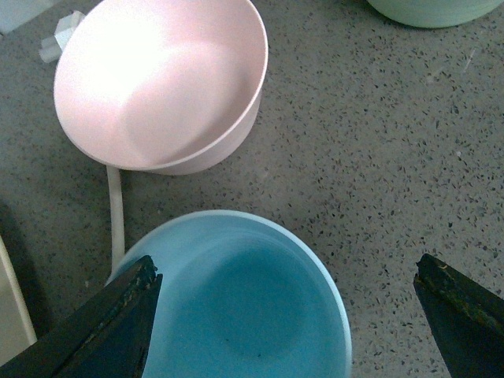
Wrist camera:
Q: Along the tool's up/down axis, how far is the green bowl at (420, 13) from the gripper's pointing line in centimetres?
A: 6.9 up
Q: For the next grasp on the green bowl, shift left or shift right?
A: right
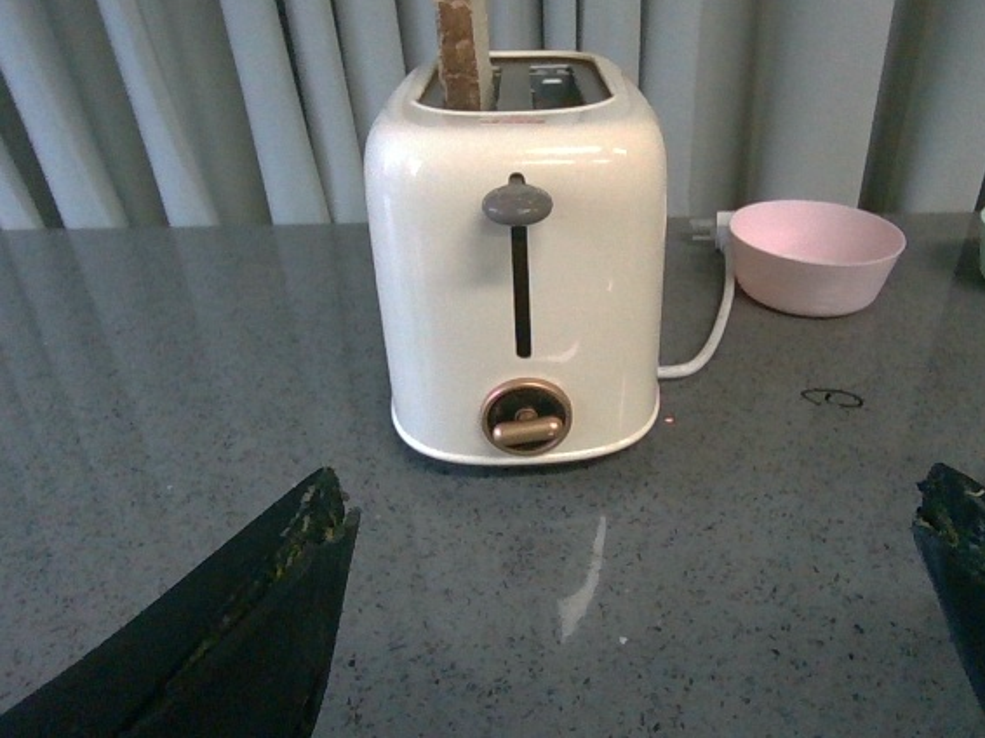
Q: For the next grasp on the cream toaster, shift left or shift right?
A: left
